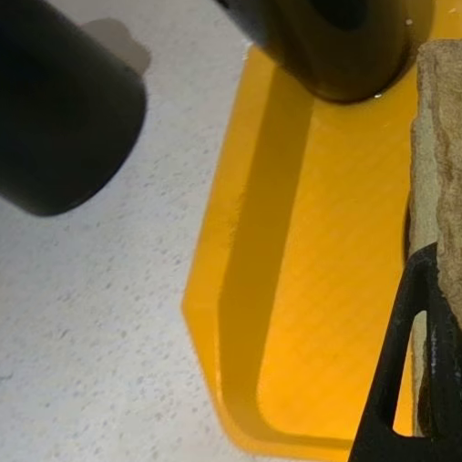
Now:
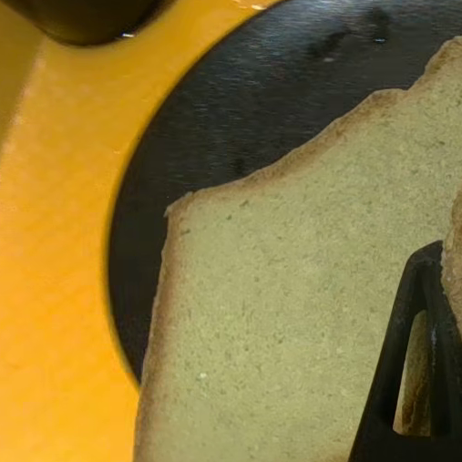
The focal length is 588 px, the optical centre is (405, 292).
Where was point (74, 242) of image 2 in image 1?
[364, 260]
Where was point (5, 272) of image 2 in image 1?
[316, 285]
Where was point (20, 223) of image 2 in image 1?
[321, 247]
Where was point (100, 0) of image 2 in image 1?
[366, 67]
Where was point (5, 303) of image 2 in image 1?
[319, 309]
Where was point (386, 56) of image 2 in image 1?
out of view
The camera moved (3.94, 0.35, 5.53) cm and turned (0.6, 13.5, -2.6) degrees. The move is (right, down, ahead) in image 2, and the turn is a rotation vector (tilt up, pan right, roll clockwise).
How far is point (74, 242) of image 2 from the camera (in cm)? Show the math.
Match in image 1: (364, 260)
Lens distortion: small
With the camera's turn undone = (364, 260) rotated by (-0.6, -13.5, 2.6) degrees = (221, 260)
Disparity in x = 221 − 74 = 147 px
Pixels from centre = 221 − 405 = -184 px
Depth = (focal length × move right − pixels from centre × move ahead) / disparity = (588 × 3.94 − (-184) × 5.53) / 147 = (2316.72 − (-1017.52)) / 147 = 3334.24 / 147 = 22.7 cm
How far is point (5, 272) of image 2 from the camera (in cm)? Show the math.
Match in image 1: (316, 285)
Lens distortion: too large to triangulate
Depth by eye ≈ 21.9 cm
